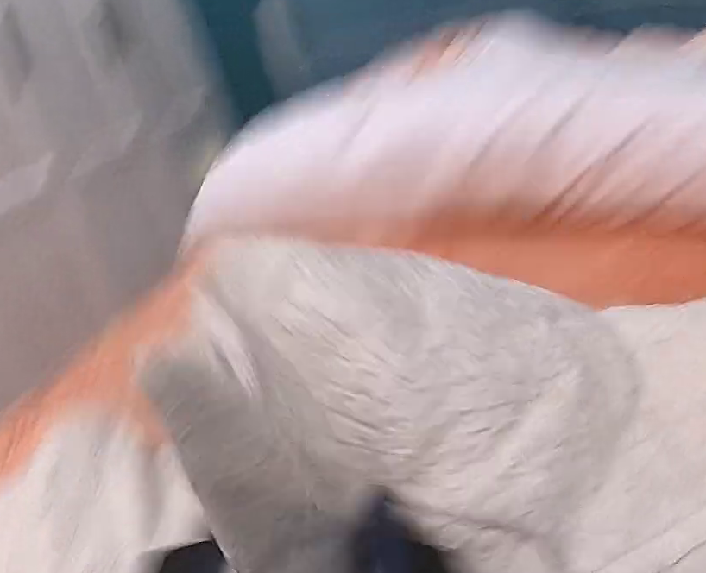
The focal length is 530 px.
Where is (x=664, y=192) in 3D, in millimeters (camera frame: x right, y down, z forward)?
(395, -131, 588)

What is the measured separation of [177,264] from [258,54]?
84.8cm

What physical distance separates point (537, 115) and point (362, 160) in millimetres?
276

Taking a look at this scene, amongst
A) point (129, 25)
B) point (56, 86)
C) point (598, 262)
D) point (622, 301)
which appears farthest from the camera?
point (129, 25)

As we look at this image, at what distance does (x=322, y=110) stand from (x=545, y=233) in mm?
435

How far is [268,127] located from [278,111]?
1.049 metres

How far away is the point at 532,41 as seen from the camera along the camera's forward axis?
1051 millimetres

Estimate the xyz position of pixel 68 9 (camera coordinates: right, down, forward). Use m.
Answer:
(-0.871, -0.939, 1.374)

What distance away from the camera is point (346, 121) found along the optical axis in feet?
2.760

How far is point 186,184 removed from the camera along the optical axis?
1856 millimetres

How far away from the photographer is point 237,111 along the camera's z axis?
2022 millimetres

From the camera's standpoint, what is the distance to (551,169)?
66.3 centimetres

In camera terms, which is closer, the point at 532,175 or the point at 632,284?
the point at 632,284

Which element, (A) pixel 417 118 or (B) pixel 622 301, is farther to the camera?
(A) pixel 417 118

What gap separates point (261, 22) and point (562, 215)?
1.525 metres

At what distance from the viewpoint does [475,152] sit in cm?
71.3

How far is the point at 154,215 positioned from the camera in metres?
1.700

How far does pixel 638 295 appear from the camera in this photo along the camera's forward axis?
496mm

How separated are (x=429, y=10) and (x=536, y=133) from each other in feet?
3.296

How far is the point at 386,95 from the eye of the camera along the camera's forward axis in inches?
32.88

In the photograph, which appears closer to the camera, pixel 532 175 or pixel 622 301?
pixel 622 301

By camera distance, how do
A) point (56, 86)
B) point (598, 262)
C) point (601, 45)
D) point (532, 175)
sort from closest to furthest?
point (598, 262) < point (532, 175) < point (601, 45) < point (56, 86)

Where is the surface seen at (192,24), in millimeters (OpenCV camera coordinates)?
(-608, -1076, 1891)
